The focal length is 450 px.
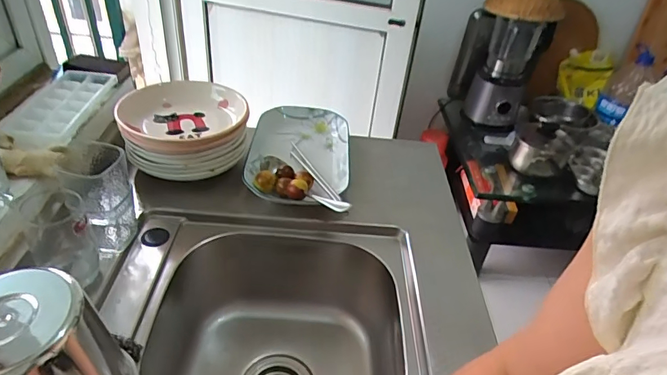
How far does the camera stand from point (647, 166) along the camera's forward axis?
0.22 m

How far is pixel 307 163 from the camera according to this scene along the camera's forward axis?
81.4 centimetres

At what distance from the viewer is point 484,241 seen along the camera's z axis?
157.2cm

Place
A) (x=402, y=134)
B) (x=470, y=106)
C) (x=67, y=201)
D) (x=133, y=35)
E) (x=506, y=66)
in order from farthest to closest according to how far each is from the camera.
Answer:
(x=133, y=35)
(x=402, y=134)
(x=470, y=106)
(x=506, y=66)
(x=67, y=201)

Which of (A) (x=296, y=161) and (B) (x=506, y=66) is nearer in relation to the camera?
(A) (x=296, y=161)

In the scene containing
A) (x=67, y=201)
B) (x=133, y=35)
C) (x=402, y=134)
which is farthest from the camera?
(x=133, y=35)

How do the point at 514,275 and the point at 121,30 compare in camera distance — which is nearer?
the point at 514,275

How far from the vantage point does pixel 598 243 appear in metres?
0.25

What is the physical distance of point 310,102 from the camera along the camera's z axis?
2.40 meters

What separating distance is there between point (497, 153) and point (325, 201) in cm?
111.5

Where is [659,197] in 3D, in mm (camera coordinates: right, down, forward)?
(159, 5, 219)

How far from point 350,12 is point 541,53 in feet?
2.17

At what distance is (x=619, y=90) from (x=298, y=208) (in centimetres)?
133.7

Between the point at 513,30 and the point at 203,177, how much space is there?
111.9 centimetres

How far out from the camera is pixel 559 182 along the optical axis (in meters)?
1.47

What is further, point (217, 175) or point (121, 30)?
point (121, 30)

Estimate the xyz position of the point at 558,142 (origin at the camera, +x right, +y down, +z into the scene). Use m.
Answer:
(0.731, -0.146, 1.462)

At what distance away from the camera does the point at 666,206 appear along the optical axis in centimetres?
21.6

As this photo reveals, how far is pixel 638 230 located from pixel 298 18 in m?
1.67

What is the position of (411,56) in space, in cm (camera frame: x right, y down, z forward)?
(24.5, -41.2, 141.1)

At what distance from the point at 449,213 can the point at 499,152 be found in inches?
36.25

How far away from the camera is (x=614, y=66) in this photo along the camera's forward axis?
166.8cm

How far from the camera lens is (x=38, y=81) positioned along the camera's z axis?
2.752ft
